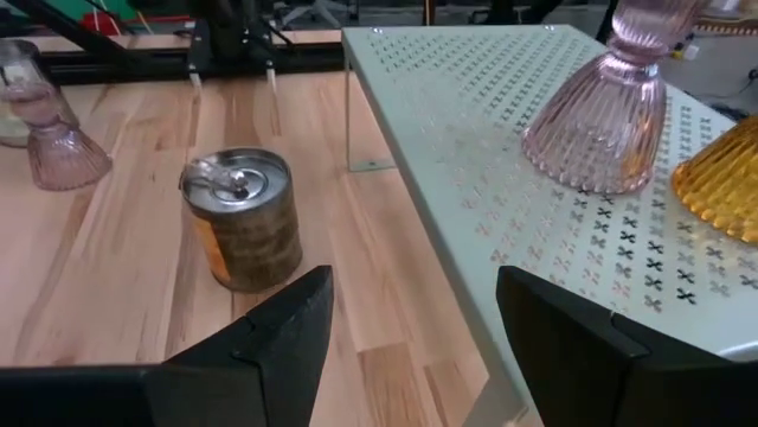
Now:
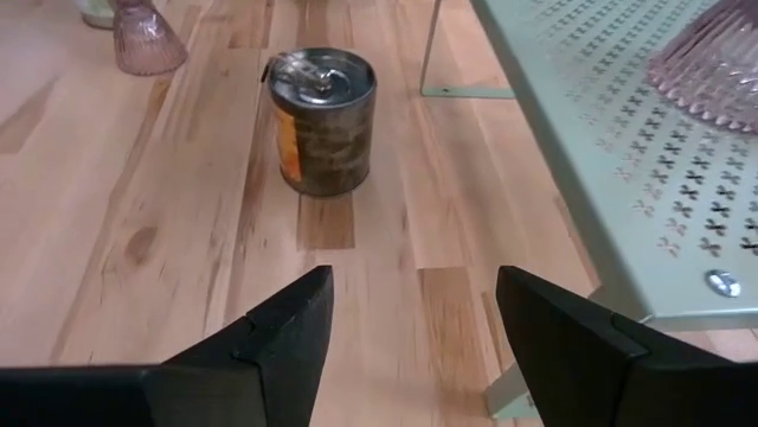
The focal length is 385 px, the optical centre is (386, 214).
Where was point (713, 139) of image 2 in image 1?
[582, 204]
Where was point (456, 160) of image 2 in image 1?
[388, 232]
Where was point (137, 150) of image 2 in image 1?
[56, 271]
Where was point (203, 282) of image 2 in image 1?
hidden
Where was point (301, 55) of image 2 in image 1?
[214, 159]
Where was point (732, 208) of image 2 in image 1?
[601, 273]
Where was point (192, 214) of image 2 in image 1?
[116, 332]
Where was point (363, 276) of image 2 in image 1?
hidden
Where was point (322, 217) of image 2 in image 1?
hidden
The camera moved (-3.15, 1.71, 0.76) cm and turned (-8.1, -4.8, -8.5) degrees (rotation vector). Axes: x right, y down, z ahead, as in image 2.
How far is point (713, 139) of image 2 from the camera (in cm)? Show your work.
In image 1: (582, 204)
Lens distortion: small
Without the rotation = (582, 204) rotated by (8.1, 4.8, 8.5) degrees = (630, 181)
Parallax in x = 630 - 713 = -83 px
Pixels from centre = 630 - 386 = 244 px
Depth = (focal length * move right - pixels from centre * move ahead) / parallax = (385 * (-3.15) - 244 * 0.76) / (-83) = (-1212.75 - 185.44) / (-83) = -1398.19 / (-83) = 16.8 cm
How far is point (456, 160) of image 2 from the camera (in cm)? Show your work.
In image 1: (388, 232)
Lens distortion: small
Without the rotation = (388, 232) rotated by (8.1, 4.8, 8.5) degrees = (422, 180)
Parallax in x = 422 - 456 = -34 px
Pixels from centre = 422 - 386 = 36 px
Depth = (focal length * move right - pixels from centre * move ahead) / parallax = (385 * (-3.15) - 36 * 0.76) / (-34) = (-1212.75 - 27.36) / (-34) = -1240.11 / (-34) = 36.5 cm
